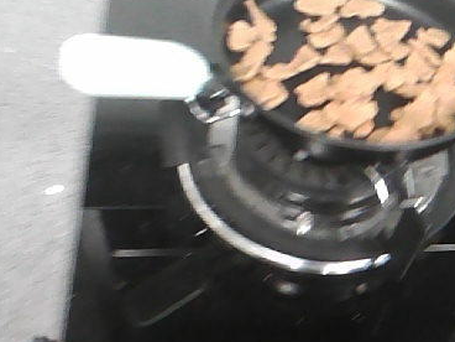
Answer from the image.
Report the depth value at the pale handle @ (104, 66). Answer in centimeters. 25.5 centimeters
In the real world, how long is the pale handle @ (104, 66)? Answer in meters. 0.066 meters
